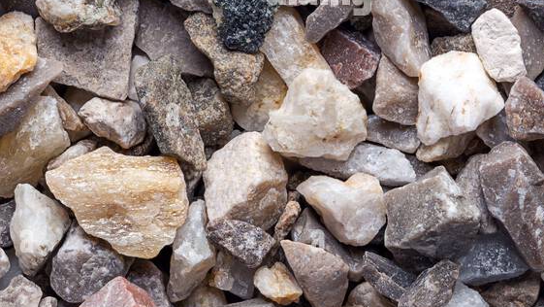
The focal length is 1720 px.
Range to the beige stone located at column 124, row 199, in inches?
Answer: About 8.5 in from the camera.
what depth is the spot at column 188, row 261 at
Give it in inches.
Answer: Approximately 8.6 in.
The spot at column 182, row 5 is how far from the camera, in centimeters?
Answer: I'd estimate 22.4 cm.
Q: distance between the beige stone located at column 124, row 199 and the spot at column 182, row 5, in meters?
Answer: Close to 0.027 m.
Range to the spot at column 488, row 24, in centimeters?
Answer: Approximately 22.1 cm.
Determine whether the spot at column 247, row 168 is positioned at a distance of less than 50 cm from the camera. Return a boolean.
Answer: true
